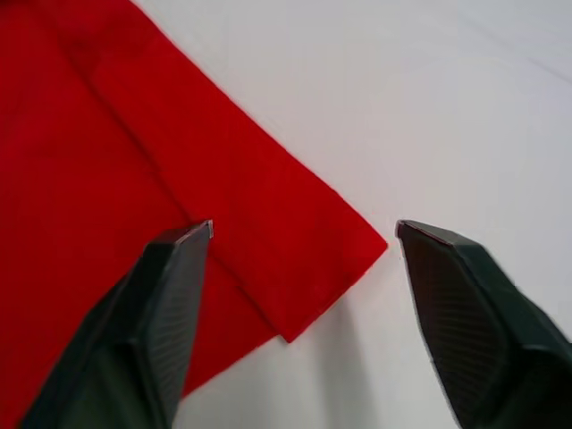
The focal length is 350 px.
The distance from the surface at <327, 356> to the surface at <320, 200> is 2.4 inches.
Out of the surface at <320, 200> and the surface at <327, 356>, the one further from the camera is the surface at <320, 200>.
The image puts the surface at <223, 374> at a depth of 4.8 inches.
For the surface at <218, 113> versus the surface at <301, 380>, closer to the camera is the surface at <301, 380>.
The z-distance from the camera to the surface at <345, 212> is 5.7 inches.
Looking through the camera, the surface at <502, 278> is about 2.5 inches away.
